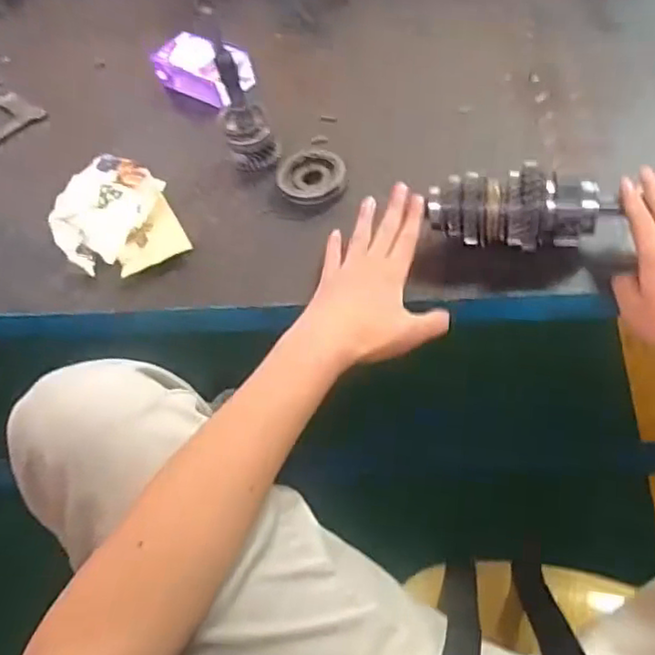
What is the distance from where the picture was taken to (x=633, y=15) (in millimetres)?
732

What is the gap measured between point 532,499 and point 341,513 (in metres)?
0.253

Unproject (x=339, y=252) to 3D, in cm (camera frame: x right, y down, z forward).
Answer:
(1.3, -6.9, 56.0)

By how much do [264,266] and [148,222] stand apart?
0.136 metres

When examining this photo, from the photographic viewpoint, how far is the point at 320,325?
0.480 meters

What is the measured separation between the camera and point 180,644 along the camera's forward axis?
38.5 centimetres

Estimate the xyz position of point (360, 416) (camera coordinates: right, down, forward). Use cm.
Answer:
(4.9, 12.0, 83.9)

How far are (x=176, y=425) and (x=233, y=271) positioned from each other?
7.27 inches

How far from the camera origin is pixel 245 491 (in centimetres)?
40.7

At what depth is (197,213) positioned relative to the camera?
0.653m

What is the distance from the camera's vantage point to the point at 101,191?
637mm

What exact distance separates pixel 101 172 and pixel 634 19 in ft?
2.186

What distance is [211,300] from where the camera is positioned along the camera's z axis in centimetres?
59.1

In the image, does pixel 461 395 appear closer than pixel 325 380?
No

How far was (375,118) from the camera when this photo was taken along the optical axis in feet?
2.700

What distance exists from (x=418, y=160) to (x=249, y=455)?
56.1 cm

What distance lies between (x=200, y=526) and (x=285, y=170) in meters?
0.390

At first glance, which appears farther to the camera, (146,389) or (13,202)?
(13,202)

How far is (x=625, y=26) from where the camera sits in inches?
28.38

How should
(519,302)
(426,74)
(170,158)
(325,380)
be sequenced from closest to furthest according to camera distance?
(325,380), (519,302), (170,158), (426,74)

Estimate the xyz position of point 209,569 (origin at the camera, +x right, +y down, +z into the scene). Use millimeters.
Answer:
(-69, 146, 392)

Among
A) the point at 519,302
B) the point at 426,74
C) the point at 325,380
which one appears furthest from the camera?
the point at 426,74

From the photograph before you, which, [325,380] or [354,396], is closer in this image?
[325,380]
